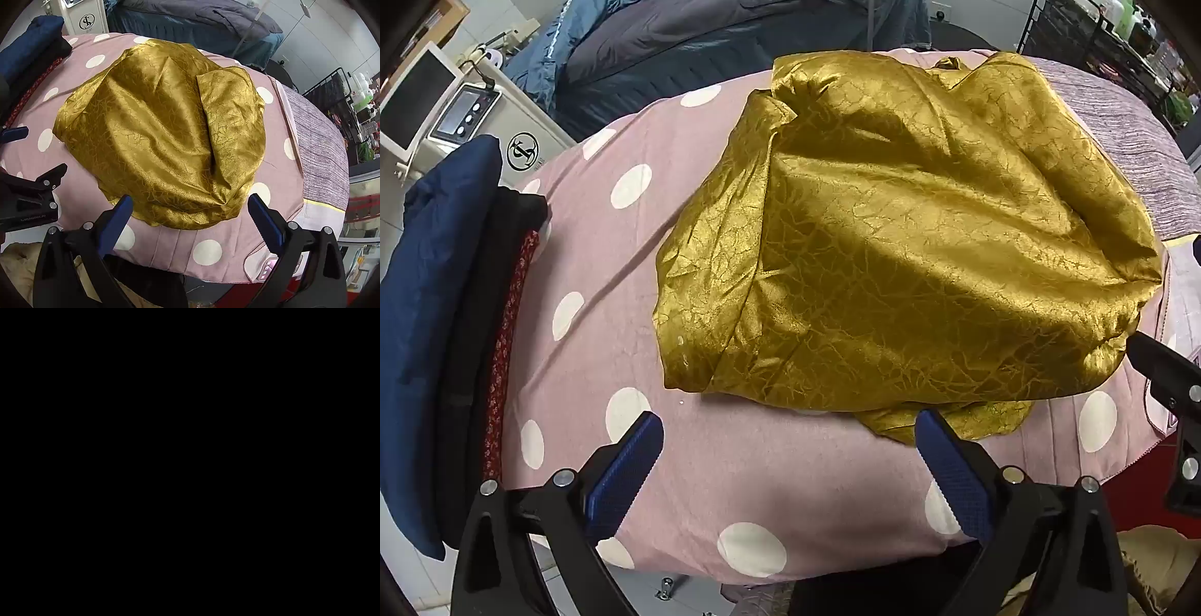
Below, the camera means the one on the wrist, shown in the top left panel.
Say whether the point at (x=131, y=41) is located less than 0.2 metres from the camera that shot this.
No.
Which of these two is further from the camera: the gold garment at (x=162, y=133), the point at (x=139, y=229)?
That would be the point at (x=139, y=229).
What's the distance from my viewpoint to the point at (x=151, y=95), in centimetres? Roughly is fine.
Maybe 19 centimetres.
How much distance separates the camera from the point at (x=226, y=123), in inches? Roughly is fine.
Somewhere near 7 inches.
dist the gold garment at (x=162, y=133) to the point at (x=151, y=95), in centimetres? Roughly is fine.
It comes to 6 centimetres.
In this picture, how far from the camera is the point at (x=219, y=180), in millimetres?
It's 161 millimetres away.
